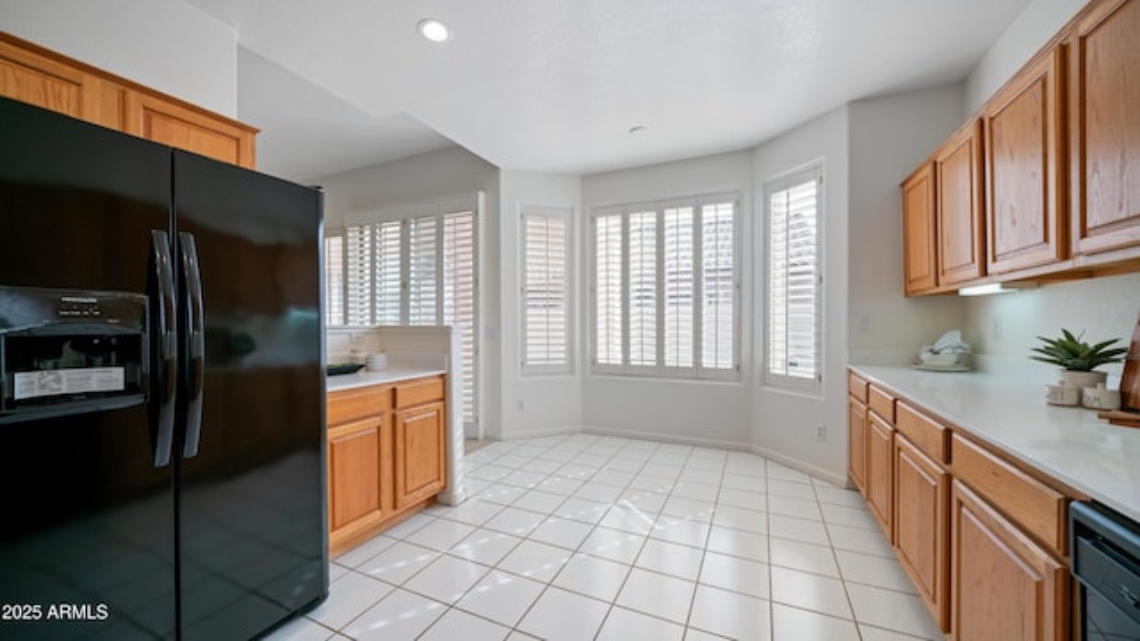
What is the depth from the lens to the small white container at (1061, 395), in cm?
149.6
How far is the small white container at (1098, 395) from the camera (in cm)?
142.0
